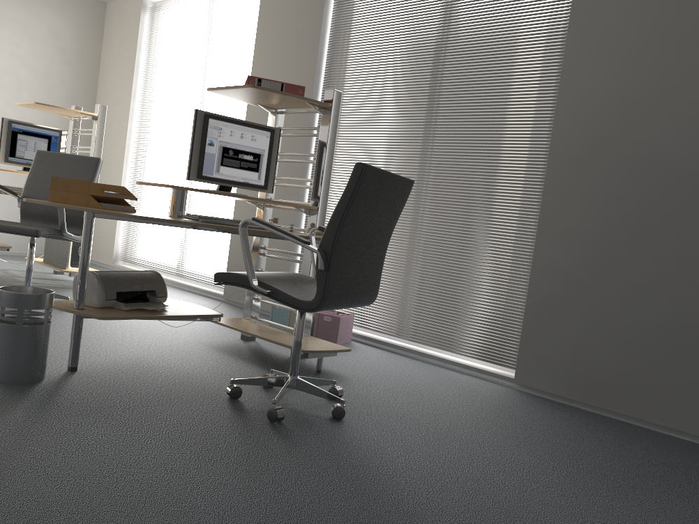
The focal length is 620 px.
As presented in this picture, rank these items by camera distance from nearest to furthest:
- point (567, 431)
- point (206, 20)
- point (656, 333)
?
point (567, 431)
point (656, 333)
point (206, 20)

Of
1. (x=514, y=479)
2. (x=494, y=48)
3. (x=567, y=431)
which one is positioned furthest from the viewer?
(x=494, y=48)

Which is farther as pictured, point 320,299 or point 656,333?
point 656,333

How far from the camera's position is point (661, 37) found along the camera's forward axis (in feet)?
10.4

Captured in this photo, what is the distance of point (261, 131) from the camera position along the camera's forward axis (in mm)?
3477

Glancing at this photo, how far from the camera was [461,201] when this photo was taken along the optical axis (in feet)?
13.1

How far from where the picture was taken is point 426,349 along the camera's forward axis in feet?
13.7

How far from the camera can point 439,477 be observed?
2.10 m

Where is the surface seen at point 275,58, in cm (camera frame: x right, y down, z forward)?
(-62, -170, 515)

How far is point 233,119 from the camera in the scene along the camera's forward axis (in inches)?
133

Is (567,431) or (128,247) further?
(128,247)

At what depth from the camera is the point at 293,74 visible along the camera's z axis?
5.00 meters

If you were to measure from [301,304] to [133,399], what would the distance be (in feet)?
2.57

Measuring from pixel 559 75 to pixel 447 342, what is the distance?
176 centimetres

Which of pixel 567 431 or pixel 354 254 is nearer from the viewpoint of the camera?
pixel 354 254

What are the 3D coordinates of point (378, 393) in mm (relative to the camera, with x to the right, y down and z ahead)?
(144, 655, 3082)

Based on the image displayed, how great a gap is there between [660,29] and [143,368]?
3.10 m

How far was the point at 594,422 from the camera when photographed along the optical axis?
10.1 ft

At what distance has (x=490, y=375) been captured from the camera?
3719mm

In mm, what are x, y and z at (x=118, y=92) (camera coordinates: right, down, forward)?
(-2558, -1884, 6850)

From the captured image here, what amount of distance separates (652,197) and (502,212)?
875 millimetres

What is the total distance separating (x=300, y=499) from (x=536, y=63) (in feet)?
9.71

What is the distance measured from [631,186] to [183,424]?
2.51 meters
